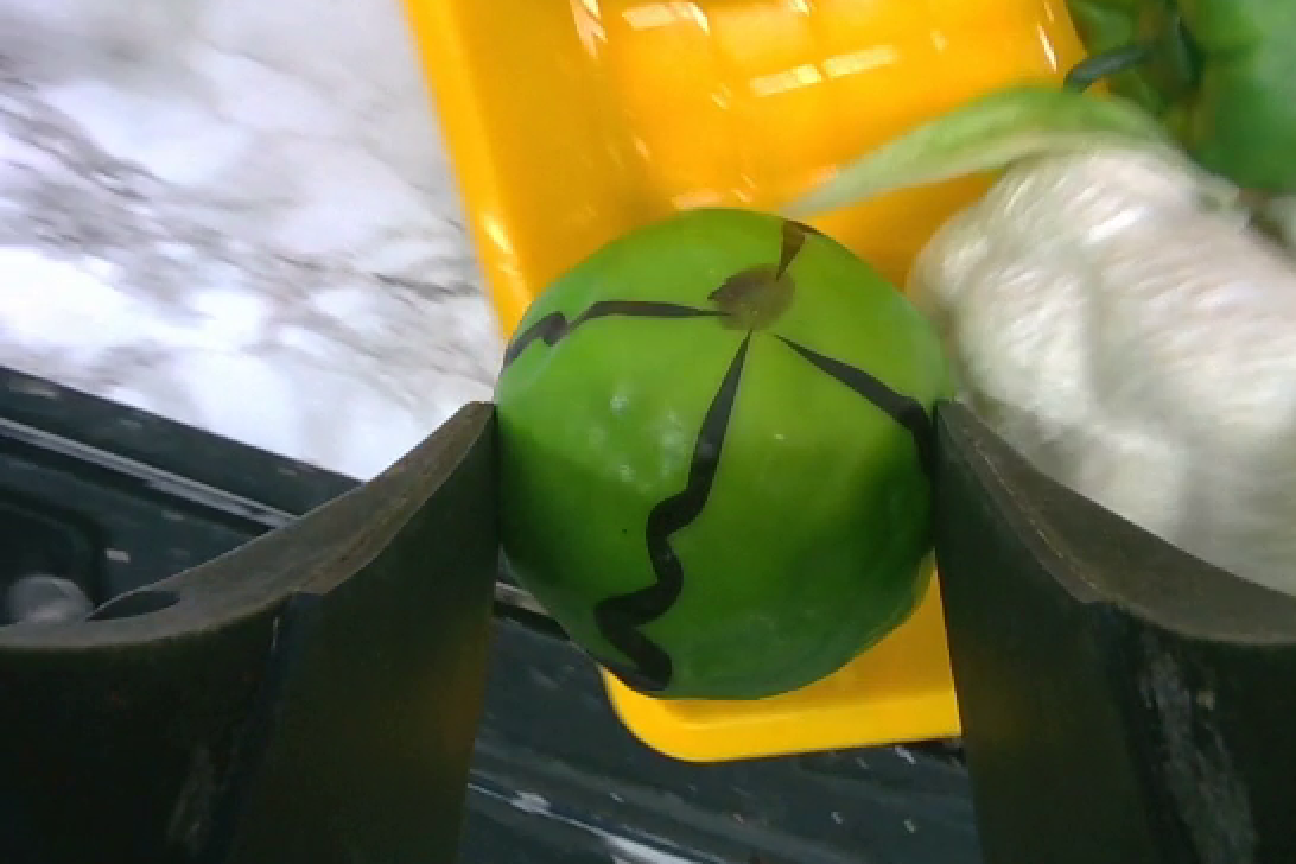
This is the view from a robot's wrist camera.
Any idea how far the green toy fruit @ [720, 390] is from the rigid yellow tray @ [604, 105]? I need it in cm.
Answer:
14.1
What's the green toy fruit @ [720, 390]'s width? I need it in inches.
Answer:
2.4
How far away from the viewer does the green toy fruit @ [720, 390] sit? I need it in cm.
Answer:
12.2
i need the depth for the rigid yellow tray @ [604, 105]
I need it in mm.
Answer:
242
